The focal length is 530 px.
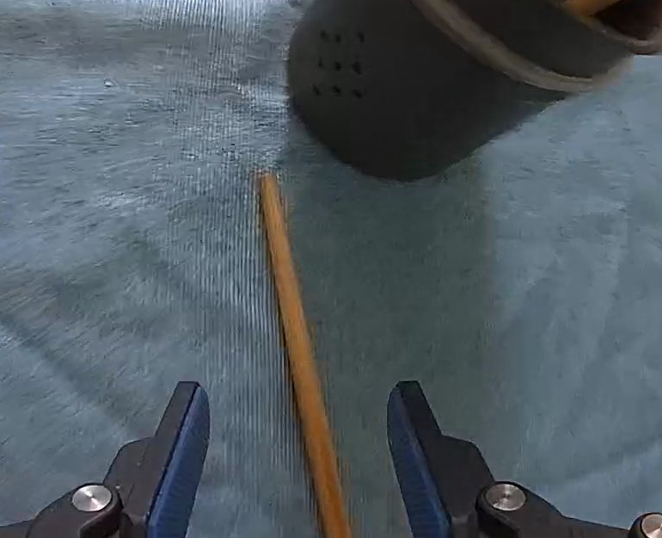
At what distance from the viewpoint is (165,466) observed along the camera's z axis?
0.290 feet

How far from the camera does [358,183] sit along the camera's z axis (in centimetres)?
17.1

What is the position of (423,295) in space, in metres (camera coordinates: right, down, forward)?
(0.030, 0.009, 0.171)

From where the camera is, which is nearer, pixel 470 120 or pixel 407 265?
pixel 470 120

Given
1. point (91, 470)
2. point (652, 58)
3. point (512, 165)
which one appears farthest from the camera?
point (652, 58)

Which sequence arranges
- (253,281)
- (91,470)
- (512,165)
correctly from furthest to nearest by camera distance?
(512,165), (253,281), (91,470)

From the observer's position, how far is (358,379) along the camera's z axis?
15.9 cm

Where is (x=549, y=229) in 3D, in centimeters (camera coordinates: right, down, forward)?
(8.7, -1.5, 19.6)

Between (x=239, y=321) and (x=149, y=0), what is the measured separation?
4.50 inches

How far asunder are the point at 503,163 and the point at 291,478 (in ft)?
0.45

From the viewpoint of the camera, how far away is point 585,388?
188 mm

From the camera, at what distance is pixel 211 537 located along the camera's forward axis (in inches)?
5.31

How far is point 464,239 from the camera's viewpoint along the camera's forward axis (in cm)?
18.1

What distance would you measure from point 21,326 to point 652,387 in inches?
9.68

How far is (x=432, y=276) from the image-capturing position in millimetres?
174

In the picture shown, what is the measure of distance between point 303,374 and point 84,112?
103 mm

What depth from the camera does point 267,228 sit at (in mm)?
156

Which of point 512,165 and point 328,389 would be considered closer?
point 328,389

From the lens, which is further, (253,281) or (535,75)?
(253,281)

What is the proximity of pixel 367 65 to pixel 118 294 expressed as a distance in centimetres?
9.2

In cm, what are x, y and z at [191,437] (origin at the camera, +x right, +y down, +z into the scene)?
(-2.9, 3.5, 10.4)

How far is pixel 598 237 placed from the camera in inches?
8.09

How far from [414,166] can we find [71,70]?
115mm
